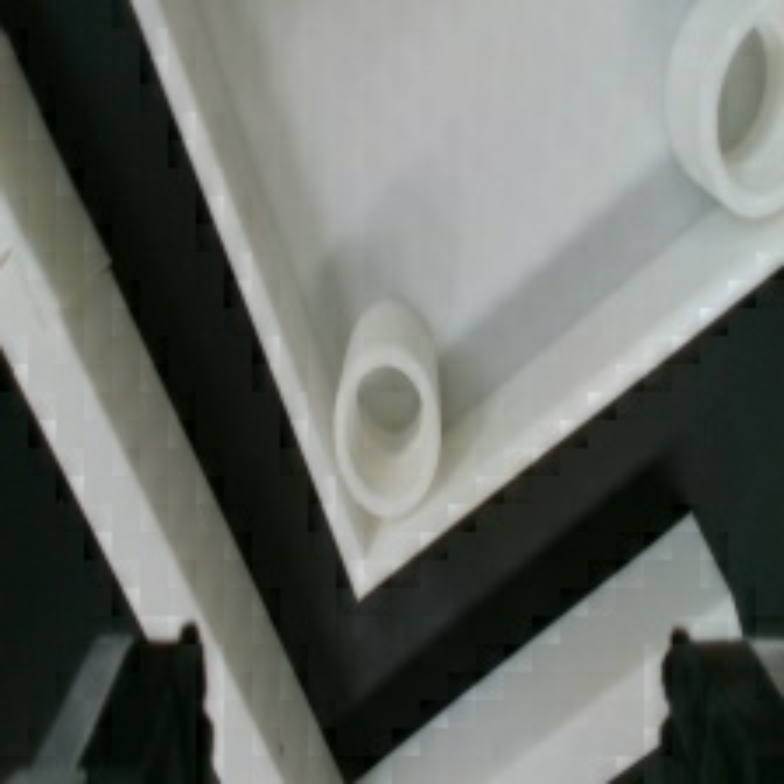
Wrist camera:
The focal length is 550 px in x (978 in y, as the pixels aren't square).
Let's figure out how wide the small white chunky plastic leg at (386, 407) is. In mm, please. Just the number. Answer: 31
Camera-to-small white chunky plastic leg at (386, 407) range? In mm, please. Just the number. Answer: 196
